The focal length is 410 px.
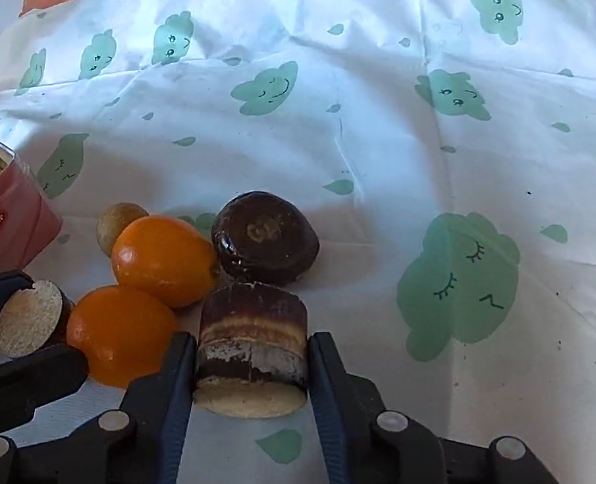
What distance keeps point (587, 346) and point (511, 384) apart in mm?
39

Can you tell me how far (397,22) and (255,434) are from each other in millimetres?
295

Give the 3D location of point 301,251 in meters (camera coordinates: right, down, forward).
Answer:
(0.001, 0.004, 0.144)

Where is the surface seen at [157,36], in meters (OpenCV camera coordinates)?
(-0.126, -0.194, 0.327)

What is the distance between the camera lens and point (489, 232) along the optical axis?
0.493 feet

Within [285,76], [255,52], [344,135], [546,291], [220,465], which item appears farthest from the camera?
[255,52]

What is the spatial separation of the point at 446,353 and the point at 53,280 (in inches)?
6.78

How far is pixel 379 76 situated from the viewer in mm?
244

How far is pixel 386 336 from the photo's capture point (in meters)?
0.134

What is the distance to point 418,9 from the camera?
270 mm

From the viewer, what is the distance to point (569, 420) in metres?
0.102

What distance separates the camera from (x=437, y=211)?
0.510 ft

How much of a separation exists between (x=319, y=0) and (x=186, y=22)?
125 mm

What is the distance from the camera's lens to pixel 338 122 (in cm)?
21.9

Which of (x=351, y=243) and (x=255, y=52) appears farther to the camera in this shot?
(x=255, y=52)

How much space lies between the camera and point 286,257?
141mm

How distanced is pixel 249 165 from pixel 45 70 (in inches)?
12.90

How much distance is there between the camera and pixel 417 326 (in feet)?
0.434

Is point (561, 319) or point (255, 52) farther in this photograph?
point (255, 52)

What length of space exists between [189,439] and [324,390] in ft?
0.175

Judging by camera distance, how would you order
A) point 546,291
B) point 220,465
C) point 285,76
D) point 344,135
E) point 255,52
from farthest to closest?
1. point 255,52
2. point 285,76
3. point 344,135
4. point 546,291
5. point 220,465

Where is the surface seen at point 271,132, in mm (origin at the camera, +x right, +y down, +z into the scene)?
(-14, -62, 222)

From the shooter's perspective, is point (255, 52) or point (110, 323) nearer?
point (110, 323)
